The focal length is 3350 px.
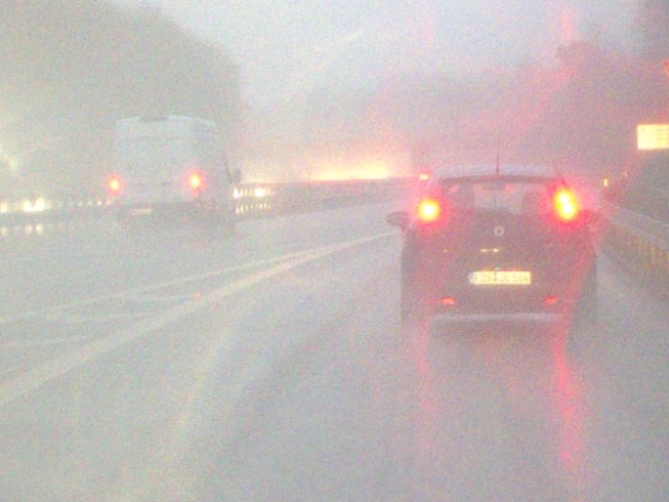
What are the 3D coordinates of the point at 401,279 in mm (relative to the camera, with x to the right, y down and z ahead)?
(546, 228, 27084)

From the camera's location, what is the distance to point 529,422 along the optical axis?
26915mm

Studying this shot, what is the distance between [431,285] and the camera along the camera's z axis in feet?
88.7

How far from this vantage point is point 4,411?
20423 millimetres

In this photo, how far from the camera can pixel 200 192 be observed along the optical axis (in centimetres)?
7292

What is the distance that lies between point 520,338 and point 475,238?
0.88 m

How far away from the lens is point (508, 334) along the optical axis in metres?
27.0

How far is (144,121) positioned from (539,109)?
25909 millimetres

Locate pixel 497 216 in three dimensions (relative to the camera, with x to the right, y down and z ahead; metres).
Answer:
(1.32, -0.27, 26.98)

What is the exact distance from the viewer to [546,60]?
157 ft

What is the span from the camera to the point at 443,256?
27098 mm

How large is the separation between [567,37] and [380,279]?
2145 cm

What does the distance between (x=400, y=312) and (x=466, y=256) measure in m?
0.71

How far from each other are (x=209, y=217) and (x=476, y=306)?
46.1m

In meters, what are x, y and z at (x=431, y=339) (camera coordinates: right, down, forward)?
(0.78, 0.71, 27.00)

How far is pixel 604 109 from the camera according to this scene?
48.0m

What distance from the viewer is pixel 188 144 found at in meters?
73.1
